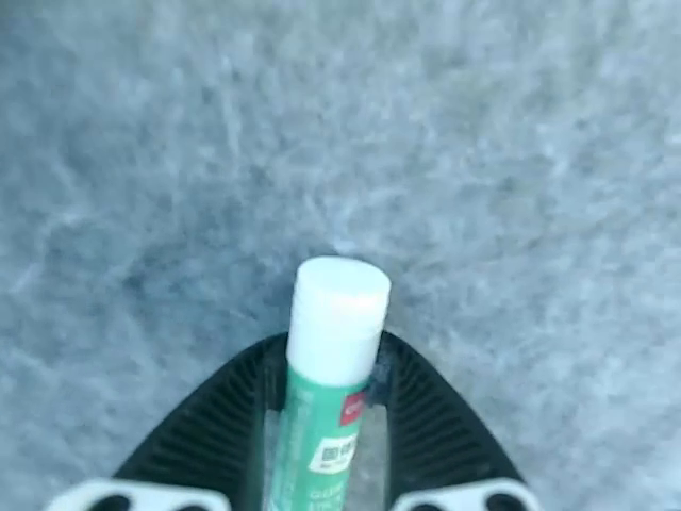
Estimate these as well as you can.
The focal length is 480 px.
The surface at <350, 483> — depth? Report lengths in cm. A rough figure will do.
15 centimetres or so.
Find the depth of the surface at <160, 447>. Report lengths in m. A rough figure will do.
It's 0.08 metres away.
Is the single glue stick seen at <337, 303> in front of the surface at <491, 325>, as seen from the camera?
yes
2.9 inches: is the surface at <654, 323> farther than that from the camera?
yes
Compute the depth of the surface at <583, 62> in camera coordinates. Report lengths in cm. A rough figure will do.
Roughly 9 centimetres from the viewpoint.
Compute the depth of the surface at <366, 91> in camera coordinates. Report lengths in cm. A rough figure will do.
Estimated at 9 centimetres.
